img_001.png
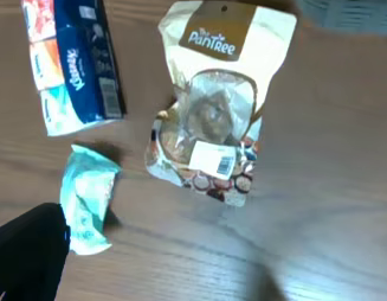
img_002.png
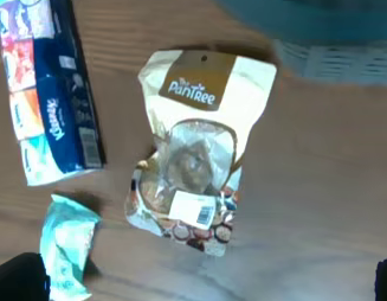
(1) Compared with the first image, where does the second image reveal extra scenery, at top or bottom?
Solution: Top.
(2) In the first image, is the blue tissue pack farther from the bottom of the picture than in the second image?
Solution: Yes.
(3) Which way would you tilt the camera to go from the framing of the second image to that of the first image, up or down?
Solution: Down.
